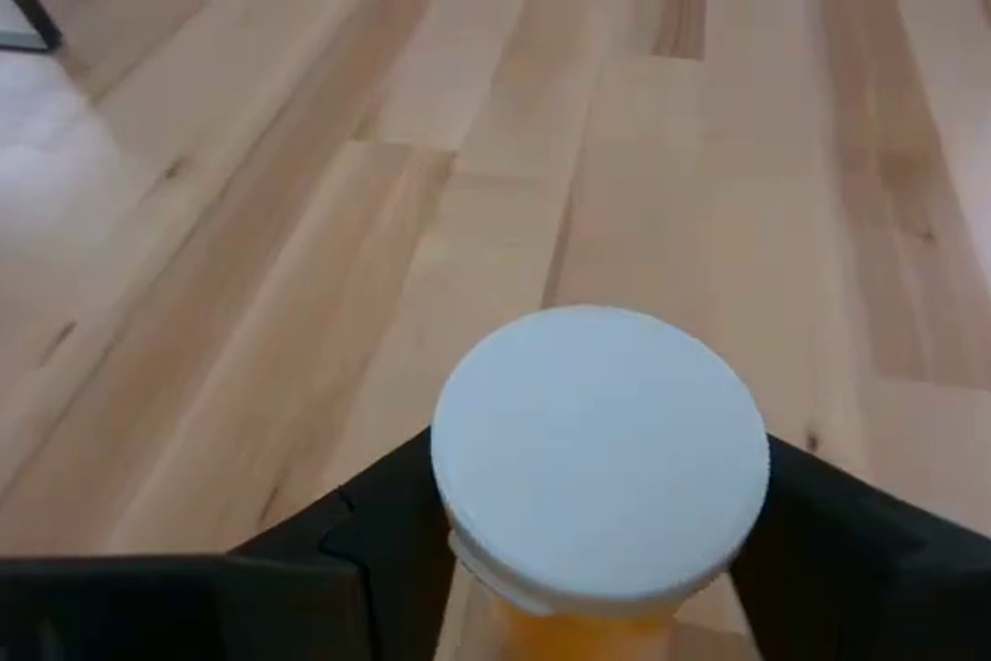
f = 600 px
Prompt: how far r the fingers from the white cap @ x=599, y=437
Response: The white cap @ x=599, y=437 is 0.031 m away.

